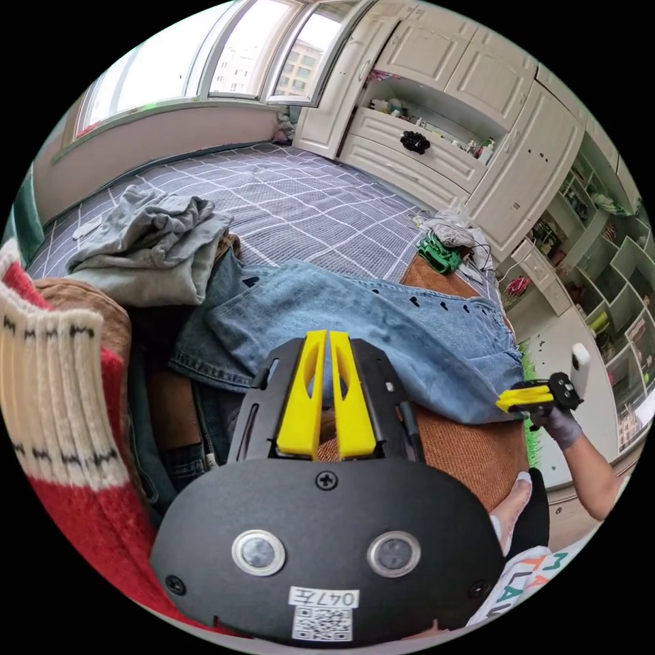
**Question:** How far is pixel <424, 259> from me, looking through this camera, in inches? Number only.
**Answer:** 47.8

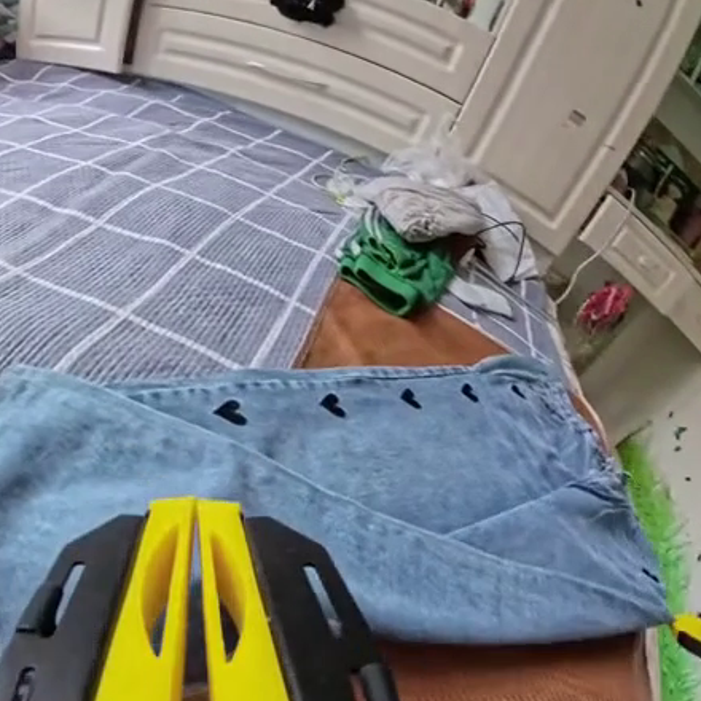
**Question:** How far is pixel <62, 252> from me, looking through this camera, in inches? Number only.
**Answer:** 39.3

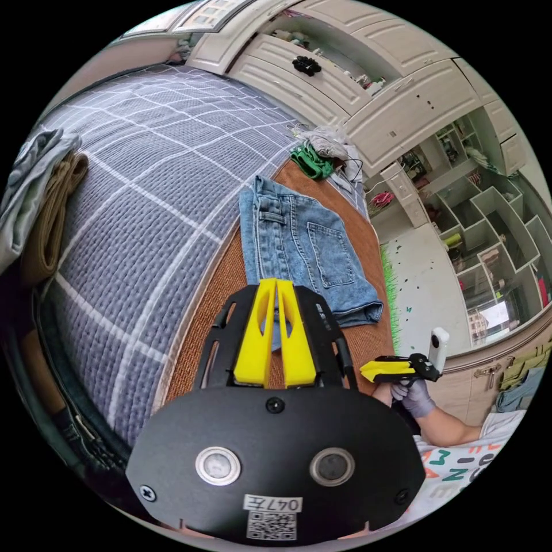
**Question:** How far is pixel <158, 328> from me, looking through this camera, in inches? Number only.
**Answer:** 11.2

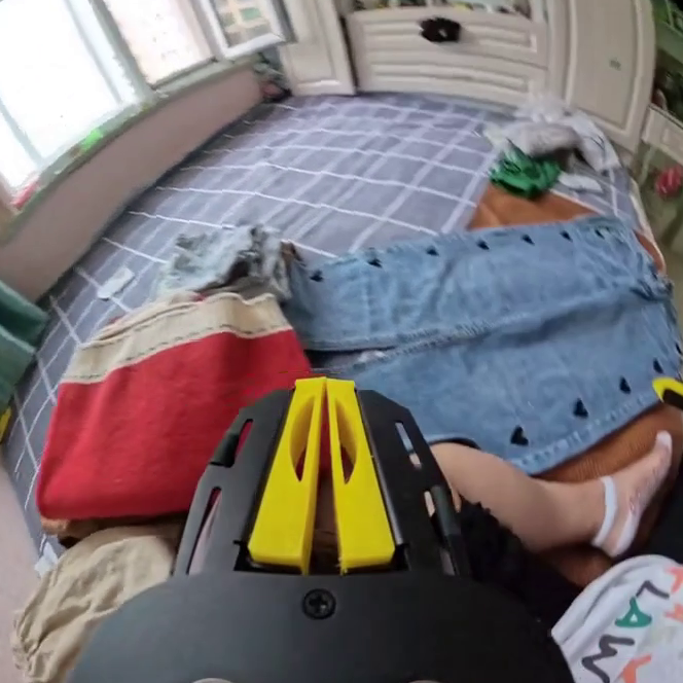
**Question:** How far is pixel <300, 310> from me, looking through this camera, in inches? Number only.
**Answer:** 40.1

